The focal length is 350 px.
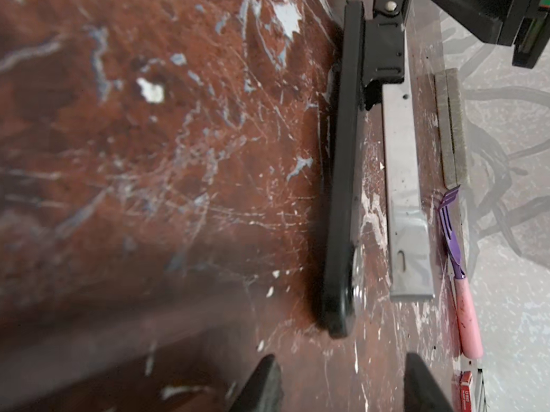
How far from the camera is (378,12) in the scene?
0.602 ft

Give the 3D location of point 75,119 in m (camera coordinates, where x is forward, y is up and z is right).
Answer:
(0.073, 0.016, -0.036)

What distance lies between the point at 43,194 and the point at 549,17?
0.224 m

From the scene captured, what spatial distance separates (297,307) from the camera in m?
0.131

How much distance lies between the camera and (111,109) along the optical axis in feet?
0.260

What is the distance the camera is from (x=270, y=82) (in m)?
0.127

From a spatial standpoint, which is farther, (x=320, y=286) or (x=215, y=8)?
(x=320, y=286)

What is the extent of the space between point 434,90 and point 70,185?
1.608 ft

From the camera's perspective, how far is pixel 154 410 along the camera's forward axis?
8.4 cm

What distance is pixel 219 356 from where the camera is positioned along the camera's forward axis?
10.0 cm

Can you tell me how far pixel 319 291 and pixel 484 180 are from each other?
2.004ft

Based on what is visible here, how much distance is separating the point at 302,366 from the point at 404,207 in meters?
0.070

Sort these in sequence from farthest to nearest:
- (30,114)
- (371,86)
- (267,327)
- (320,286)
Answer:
(371,86) → (320,286) → (267,327) → (30,114)

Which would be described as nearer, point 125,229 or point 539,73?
point 125,229

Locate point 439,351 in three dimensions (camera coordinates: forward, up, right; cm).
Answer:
(33.2, -13.1, 16.0)

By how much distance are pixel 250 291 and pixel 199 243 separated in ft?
0.080

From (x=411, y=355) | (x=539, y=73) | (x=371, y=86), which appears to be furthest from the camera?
(x=539, y=73)

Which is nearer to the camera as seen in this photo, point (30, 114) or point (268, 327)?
point (30, 114)

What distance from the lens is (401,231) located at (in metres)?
0.143

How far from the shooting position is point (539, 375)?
0.571 m

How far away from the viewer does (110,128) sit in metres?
0.079

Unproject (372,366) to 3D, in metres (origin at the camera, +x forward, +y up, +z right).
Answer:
(0.185, -0.077, 0.052)
